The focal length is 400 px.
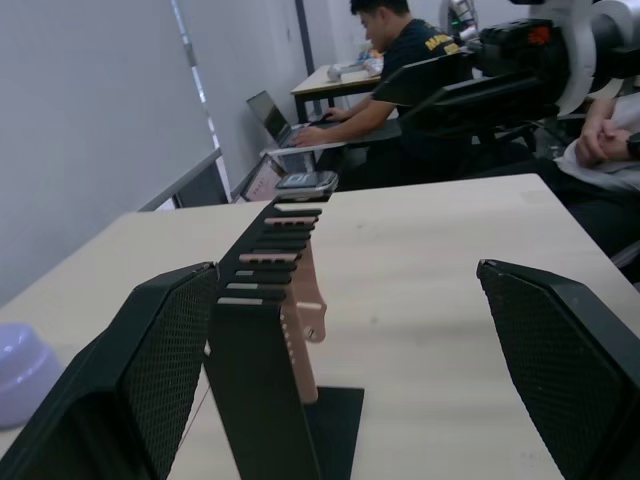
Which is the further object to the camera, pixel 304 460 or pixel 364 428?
pixel 364 428

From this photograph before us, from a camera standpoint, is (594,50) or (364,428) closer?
(594,50)

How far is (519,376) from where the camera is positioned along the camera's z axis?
89mm

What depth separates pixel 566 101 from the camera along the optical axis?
9.38 inches

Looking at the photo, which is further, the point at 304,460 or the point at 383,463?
the point at 383,463

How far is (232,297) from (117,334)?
0.341ft

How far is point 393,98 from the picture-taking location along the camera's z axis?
0.973 feet

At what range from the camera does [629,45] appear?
0.769 ft

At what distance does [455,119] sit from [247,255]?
0.135m

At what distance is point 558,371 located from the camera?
0.073 m

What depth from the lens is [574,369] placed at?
0.068m

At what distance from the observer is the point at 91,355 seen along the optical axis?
0.062 m

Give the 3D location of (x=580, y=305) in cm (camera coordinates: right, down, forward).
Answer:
(4.6, 1.2, 6.8)

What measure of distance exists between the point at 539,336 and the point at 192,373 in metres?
0.072

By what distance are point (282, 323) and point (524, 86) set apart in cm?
19.3

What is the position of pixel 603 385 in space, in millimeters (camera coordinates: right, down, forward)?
(45, 23, 61)

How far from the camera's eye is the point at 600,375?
62 millimetres

